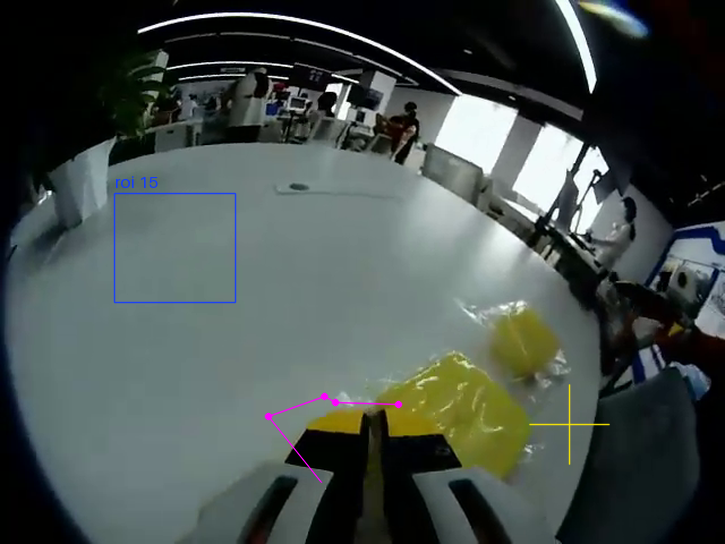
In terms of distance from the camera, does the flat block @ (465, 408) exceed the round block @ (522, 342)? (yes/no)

no

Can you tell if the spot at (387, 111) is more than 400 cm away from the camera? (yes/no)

yes

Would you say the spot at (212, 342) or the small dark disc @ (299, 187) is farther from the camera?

the small dark disc @ (299, 187)

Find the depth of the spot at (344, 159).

roughly 73.8 cm

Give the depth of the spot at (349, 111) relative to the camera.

roughly 279.7 cm

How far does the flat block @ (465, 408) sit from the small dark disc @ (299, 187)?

roughly 43.1 cm

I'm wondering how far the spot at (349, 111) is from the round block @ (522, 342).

roughly 386.8 cm

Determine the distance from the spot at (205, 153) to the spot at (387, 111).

roughly 708.8 cm

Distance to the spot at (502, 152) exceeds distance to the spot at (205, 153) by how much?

roughly 329.3 cm

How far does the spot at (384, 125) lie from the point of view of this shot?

roughly 230.5 cm

